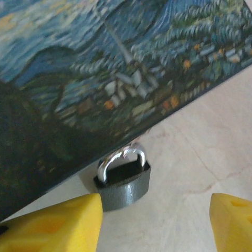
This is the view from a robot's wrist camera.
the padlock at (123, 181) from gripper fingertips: 24mm
